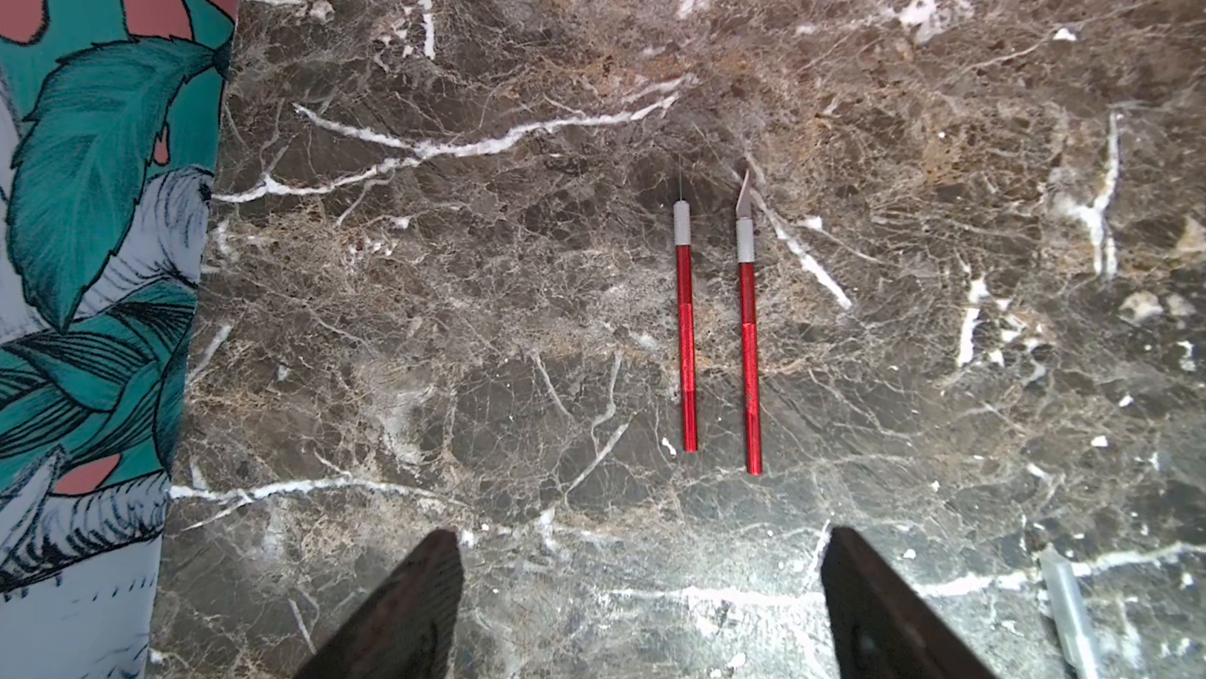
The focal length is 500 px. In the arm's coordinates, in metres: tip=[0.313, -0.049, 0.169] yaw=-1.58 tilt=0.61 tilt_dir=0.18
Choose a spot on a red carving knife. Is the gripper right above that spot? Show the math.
Red carving knife: at (742, 206)
Spot straight below the gripper: (680, 424)
Offset right in the image ~ 0.033 m
Offset up in the image ~ 0.101 m
Image right, in the arm's axes = (cos(yaw), sin(yaw)) = (cos(-1.58), sin(-1.58)) = (-0.009, -1.000)
Image up, in the arm's axes = (-sin(yaw), cos(yaw)) = (1.000, -0.009)
Move = offset right * image right + offset up * image up = 0.033 * (-0.009, -1.000) + 0.101 * (1.000, -0.009) = (0.101, -0.034) m
Goal = tip + move = (0.313, -0.049) + (0.101, -0.034) = (0.414, -0.083) m
Distance to move = sqrt(0.101**2 + (-0.034)**2) = 0.107 m
Lined up (within 0.02 m)? 0.107 >= 0.02, so no
